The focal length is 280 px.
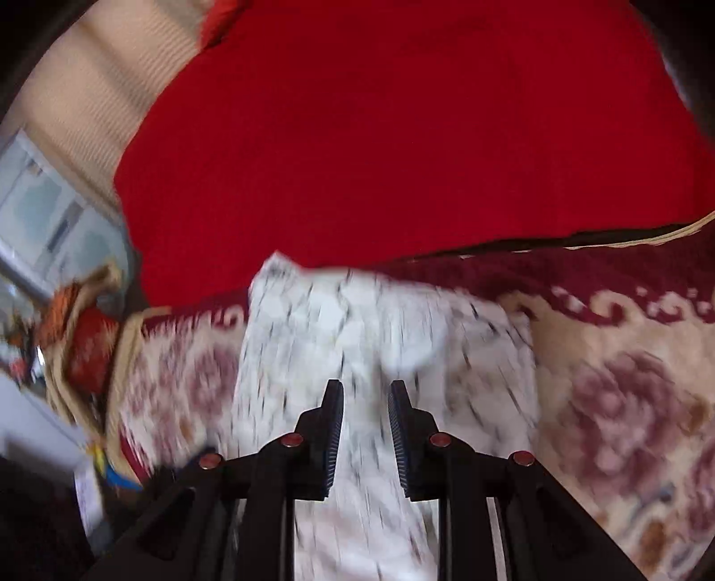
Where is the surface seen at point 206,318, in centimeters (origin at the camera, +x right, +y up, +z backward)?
(-31.0, -0.8, -48.7)

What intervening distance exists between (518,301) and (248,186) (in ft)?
1.43

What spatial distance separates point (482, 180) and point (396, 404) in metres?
0.27

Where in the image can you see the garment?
(380, 331)

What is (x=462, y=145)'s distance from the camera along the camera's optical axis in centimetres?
25.2

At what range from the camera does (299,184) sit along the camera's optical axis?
36.5 centimetres

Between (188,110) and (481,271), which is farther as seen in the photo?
(188,110)

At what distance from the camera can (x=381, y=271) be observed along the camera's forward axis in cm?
33.5

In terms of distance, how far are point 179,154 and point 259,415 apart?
0.60 m

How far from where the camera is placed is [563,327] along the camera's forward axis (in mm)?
199

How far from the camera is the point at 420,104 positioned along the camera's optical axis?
0.817ft

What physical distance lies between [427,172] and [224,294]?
1.408ft

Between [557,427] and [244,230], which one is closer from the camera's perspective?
[557,427]

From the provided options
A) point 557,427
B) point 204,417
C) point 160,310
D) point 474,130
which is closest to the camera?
point 557,427

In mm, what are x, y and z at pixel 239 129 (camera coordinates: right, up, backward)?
(-214, 324, -366)

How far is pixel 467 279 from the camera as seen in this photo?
0.892ft

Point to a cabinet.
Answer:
[40, 215]

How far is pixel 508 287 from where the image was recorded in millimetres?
245

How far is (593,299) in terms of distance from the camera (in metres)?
0.19
